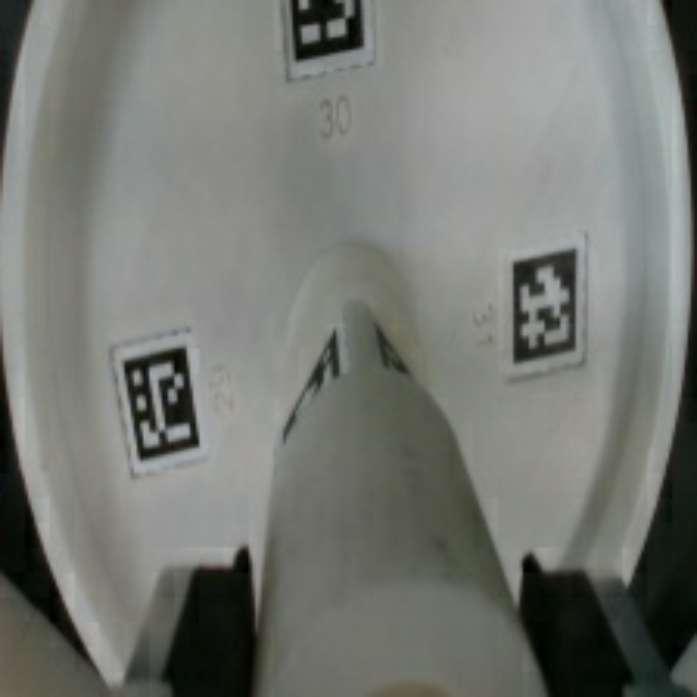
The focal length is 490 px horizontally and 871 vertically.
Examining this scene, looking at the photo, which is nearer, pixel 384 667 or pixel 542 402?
pixel 384 667

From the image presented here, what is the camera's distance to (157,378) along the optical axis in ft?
0.529

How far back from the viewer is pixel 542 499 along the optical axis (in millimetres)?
177

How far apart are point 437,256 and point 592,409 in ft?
0.210

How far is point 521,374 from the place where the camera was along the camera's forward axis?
0.167 metres

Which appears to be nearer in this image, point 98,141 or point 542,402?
point 98,141

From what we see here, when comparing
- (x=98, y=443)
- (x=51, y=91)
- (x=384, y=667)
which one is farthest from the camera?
(x=98, y=443)

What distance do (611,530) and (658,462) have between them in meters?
0.021

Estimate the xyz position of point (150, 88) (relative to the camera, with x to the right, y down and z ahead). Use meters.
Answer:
(-0.059, -0.042, 0.145)

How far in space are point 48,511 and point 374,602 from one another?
0.437 ft

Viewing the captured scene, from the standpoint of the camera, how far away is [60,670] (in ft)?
0.582

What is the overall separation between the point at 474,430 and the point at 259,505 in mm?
76

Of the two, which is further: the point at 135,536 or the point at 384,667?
the point at 135,536

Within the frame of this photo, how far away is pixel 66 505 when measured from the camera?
0.158 m

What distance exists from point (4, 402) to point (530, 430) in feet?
0.587

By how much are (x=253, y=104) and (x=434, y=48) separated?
54mm

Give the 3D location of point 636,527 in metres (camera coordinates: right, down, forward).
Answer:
(0.102, 0.038, 0.178)

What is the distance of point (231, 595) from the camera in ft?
0.267

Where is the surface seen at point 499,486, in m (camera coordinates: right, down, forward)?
(0.052, 0.029, 0.175)

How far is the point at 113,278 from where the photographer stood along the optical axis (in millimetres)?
154

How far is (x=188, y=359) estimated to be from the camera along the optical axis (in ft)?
0.527

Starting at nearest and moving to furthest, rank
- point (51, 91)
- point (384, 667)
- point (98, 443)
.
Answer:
point (384, 667) < point (51, 91) < point (98, 443)

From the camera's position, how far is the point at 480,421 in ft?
0.558
